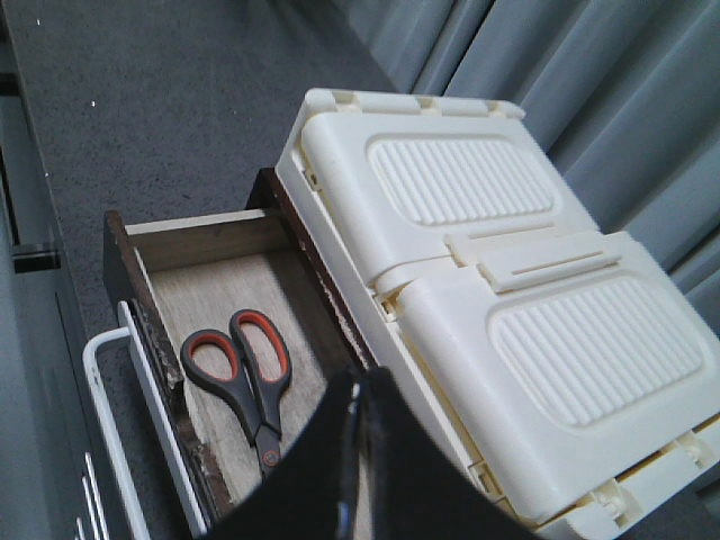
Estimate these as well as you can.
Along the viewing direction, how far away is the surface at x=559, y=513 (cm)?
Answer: 26.9 centimetres
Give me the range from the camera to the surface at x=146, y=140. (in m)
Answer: 0.702 metres
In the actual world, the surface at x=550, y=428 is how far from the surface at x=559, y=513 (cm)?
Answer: 4.2 centimetres
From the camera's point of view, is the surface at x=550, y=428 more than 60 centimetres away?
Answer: no
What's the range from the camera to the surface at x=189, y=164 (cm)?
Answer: 70.4 centimetres
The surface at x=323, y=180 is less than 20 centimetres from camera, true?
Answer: no
